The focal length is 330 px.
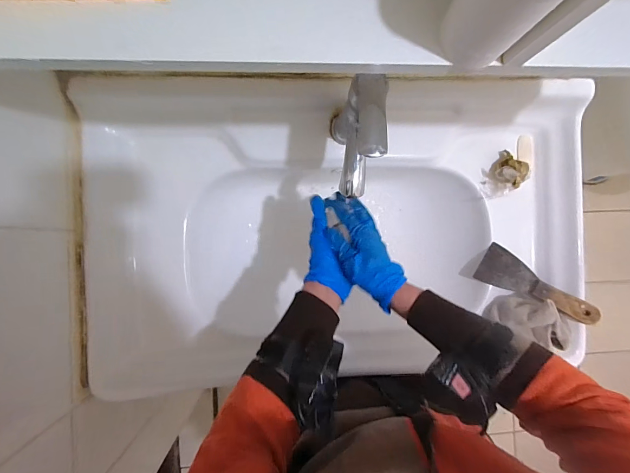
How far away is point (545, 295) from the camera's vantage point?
562mm

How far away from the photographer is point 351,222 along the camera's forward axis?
17.97 inches

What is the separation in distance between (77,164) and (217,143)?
8.20 inches

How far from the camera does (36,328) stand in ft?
1.37

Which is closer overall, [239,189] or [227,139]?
[227,139]

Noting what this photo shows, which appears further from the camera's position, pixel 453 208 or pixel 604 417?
pixel 453 208

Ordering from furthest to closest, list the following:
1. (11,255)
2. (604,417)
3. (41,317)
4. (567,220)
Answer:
1. (567,220)
2. (41,317)
3. (11,255)
4. (604,417)

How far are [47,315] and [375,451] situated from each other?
44.0 centimetres

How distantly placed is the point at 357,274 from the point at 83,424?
469 mm

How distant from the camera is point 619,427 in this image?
0.887 feet

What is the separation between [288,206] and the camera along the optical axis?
0.68m

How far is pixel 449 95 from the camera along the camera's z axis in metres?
0.55

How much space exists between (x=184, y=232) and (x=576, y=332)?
27.48 inches

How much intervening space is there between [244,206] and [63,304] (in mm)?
319

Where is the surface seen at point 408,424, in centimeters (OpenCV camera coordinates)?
(9.5, 19.0, 33.4)

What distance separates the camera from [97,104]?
1.646ft

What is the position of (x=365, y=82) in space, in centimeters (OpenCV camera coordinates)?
(5.6, -16.9, 36.3)

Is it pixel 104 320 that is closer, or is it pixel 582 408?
pixel 582 408

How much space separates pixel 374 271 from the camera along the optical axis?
0.41m

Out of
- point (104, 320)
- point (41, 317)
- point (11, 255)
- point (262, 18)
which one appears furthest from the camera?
point (104, 320)

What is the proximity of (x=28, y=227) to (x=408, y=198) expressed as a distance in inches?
24.03

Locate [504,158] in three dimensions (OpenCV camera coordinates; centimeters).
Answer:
(33.8, -13.8, 58.6)

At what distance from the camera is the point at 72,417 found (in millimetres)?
469
